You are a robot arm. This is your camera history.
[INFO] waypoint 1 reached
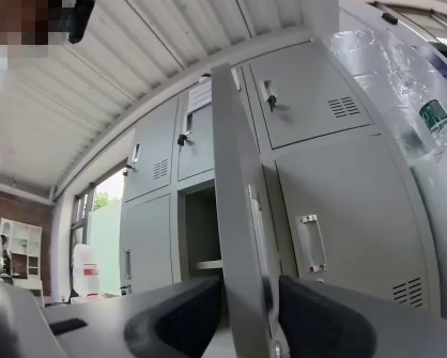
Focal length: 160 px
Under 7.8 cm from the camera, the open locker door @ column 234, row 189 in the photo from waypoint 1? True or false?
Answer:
false
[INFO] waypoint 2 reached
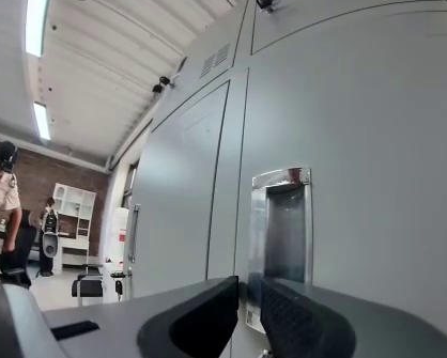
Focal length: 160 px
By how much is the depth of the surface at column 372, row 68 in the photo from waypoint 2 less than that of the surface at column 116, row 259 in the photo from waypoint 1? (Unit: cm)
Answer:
168.8 cm
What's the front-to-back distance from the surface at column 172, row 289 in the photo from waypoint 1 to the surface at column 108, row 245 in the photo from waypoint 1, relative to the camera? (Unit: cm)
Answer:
185.2 cm
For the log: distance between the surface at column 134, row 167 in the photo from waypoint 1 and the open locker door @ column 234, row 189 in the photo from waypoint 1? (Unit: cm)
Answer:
67.0 cm
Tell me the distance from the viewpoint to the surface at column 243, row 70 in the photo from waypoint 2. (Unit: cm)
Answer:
18.2 cm
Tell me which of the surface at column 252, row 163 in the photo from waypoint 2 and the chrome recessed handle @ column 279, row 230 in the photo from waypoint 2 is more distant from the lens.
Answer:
the surface at column 252, row 163 in the photo from waypoint 2
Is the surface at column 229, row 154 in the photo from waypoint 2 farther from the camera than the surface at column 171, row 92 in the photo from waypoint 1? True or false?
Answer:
false
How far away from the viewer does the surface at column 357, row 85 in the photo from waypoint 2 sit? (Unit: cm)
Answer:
7.8 cm
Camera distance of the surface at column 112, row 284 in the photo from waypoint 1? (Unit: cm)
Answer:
167.5 cm
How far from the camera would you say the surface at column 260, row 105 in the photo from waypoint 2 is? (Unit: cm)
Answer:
13.7 cm
